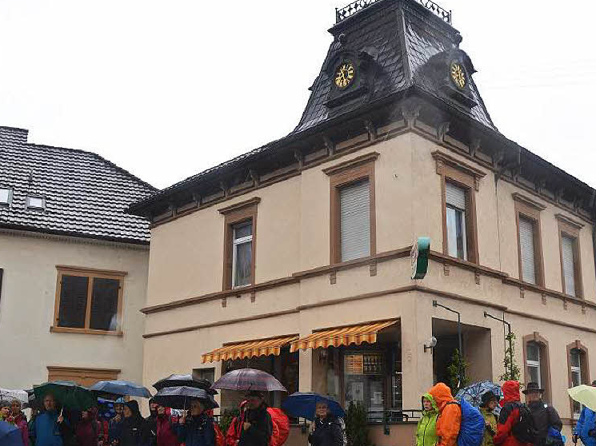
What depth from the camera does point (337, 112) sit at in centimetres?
1954

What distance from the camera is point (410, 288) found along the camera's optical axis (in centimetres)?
1594

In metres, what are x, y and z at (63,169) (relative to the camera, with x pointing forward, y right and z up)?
(29.14, -8.87, 2.01)

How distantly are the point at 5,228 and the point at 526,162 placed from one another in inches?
626

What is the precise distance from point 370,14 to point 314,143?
15.5 feet

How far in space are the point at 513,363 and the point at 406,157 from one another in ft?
18.2

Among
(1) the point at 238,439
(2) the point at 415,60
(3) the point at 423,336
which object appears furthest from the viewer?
(2) the point at 415,60

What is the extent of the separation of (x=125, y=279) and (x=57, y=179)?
5274 mm

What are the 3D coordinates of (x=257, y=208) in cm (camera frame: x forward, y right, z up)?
(2057, -109, 39)

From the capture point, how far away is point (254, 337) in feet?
64.2

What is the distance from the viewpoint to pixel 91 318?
82.4ft

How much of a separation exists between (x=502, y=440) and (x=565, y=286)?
1188 cm

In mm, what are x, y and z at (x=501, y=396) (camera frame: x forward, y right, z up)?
(12120, 3180, -2713)

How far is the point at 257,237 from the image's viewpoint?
20.3 meters

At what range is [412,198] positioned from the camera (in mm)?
16539

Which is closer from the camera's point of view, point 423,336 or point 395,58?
point 423,336

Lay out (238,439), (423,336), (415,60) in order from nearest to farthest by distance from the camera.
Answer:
(238,439), (423,336), (415,60)

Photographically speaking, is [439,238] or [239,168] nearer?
[439,238]

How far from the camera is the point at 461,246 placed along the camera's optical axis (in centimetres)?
1809

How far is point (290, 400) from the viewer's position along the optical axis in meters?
12.3

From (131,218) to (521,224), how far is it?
1345 centimetres

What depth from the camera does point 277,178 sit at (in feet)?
66.0

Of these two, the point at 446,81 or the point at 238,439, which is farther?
the point at 446,81
